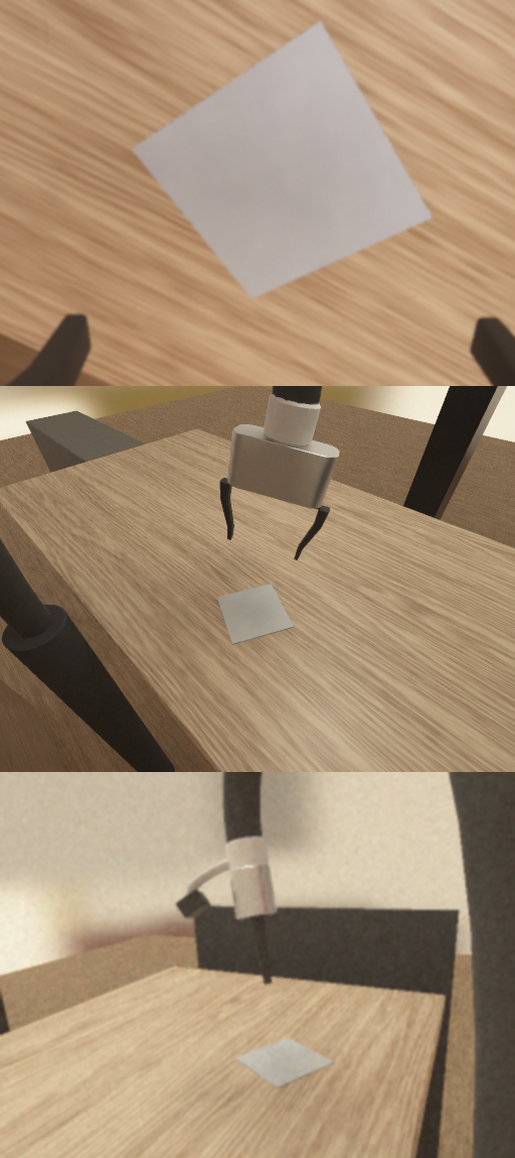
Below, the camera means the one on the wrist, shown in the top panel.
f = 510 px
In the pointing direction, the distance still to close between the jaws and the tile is 12.4 centimetres.
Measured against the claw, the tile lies right.
